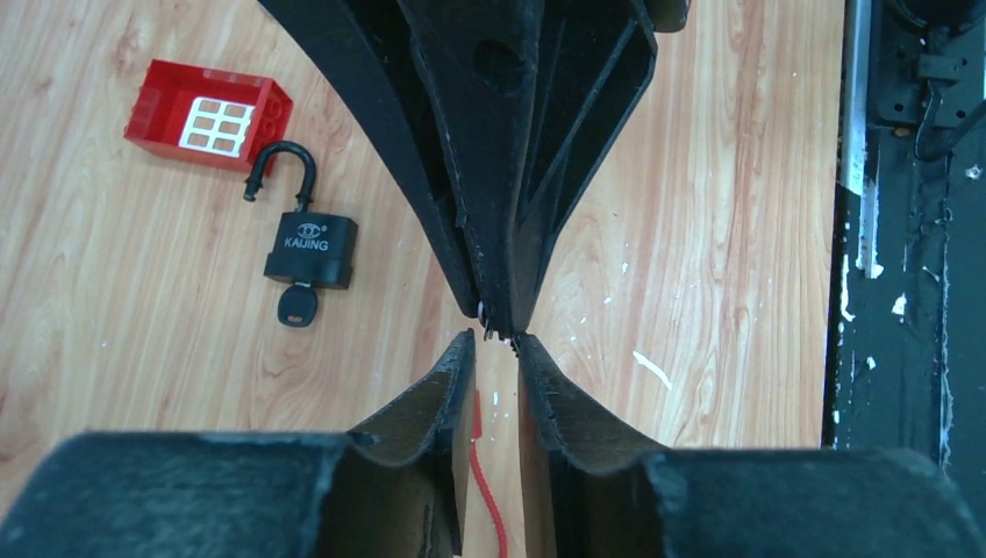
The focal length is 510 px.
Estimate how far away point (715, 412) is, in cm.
32.8
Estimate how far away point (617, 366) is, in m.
0.34
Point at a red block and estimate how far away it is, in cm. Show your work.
Position in the image: (211, 113)
Opposite edges: (136, 102), (284, 130)
Apparent size = sqrt((284 - 136)**2 + (130 - 102)**2) = 151 px
True size ~ 10.7 cm
Distance from the camera = focal length * true size / apparent size = 510 * 10.7 / 151 = 36.1 cm
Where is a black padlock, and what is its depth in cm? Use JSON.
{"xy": [309, 258], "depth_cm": 33.4}
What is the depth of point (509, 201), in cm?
9.5
